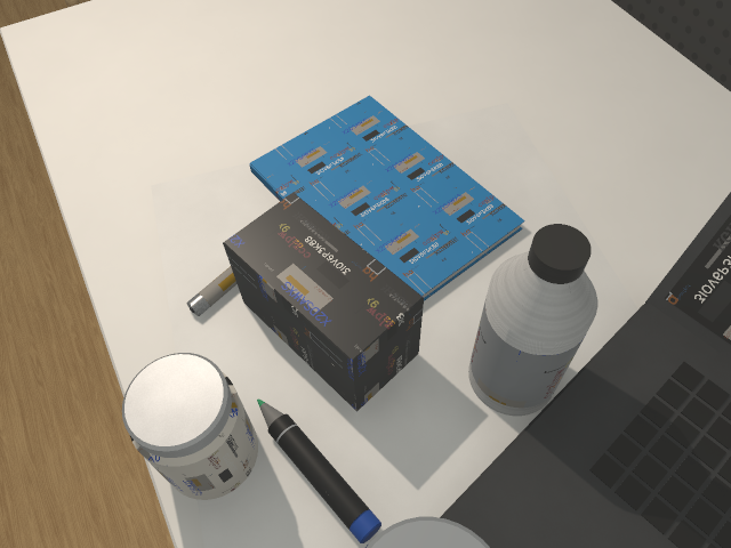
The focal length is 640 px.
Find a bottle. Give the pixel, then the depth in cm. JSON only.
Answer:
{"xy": [533, 322], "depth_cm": 34.9}

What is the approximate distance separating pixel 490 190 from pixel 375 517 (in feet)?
0.977

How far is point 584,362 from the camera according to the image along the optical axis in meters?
0.464

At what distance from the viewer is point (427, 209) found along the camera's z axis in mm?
534

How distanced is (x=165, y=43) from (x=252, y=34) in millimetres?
95

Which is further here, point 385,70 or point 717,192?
point 385,70

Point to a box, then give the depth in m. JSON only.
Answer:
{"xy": [327, 298], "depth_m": 0.406}

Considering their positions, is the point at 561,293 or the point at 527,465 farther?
the point at 527,465

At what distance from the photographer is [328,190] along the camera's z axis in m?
0.549

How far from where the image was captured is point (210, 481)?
1.258 feet

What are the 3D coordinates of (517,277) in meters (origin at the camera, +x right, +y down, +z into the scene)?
(0.084, 0.002, 0.351)

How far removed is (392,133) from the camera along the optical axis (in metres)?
0.586

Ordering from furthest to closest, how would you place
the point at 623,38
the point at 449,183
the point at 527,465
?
the point at 623,38
the point at 449,183
the point at 527,465

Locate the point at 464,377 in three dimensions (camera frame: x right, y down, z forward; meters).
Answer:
(0.072, 0.075, 0.460)

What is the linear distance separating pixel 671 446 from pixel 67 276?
158.3 centimetres

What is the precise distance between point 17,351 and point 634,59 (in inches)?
58.37

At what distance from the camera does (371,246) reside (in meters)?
0.514

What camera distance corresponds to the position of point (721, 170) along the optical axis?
0.568m

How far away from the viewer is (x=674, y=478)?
403 mm

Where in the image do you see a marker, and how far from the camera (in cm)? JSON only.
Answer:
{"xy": [321, 474], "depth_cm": 40.6}

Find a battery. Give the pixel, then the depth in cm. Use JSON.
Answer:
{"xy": [213, 292], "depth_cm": 49.1}
